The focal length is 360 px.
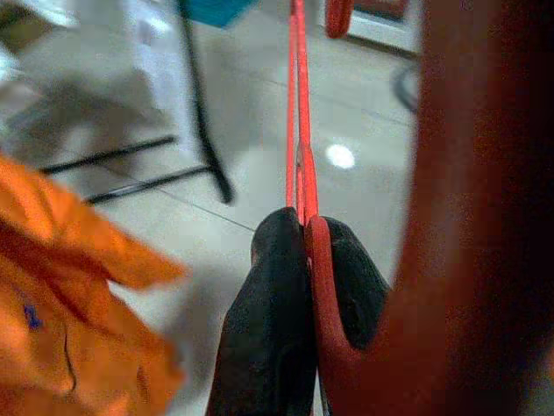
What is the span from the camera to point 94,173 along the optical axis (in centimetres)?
88.9

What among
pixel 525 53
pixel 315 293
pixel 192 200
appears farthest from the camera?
pixel 192 200

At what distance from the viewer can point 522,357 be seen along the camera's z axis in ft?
0.157

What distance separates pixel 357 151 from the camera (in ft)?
3.119

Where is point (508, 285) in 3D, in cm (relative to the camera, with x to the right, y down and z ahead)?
(3.1, 1.0, 4.7)

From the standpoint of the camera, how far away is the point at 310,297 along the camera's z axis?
0.065 m

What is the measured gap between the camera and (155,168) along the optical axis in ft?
2.947

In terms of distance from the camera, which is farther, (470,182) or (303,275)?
(303,275)

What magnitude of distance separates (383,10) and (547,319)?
1284 millimetres

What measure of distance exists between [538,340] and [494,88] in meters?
0.034

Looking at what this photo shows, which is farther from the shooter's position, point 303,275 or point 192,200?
point 192,200

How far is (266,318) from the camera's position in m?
0.059

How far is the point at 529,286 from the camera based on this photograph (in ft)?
0.154

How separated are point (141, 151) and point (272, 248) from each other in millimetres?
937

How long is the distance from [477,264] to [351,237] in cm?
3.2

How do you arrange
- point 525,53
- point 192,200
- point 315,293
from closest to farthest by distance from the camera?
1. point 525,53
2. point 315,293
3. point 192,200

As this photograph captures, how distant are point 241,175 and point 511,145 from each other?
862 mm

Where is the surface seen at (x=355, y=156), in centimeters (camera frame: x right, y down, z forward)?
(20.9, -13.7, 94.2)

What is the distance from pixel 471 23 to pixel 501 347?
43mm

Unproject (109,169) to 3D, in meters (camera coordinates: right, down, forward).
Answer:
(-0.426, -0.097, 0.897)

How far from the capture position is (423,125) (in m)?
0.048

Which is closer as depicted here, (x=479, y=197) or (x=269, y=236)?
(x=479, y=197)

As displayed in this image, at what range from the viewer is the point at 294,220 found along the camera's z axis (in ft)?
0.282
